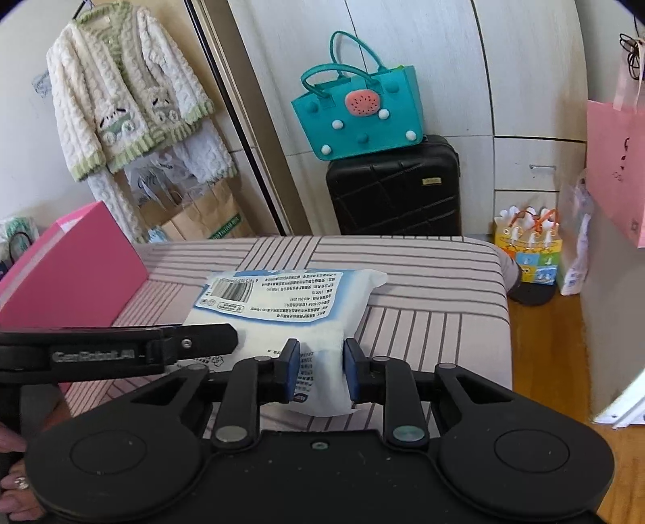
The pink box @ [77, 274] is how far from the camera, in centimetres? Roughly 22.8 centimetres from the viewpoint.
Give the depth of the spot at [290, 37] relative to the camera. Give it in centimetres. Maybe 67.3 centimetres.
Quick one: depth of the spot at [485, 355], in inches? Roughly 5.7 inches from the viewpoint.
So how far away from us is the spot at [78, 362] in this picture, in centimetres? Somewhere near 8.0 centimetres.
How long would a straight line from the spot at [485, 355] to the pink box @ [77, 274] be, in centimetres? They're about 34.7 centimetres apart.
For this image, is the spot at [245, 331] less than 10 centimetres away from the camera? no
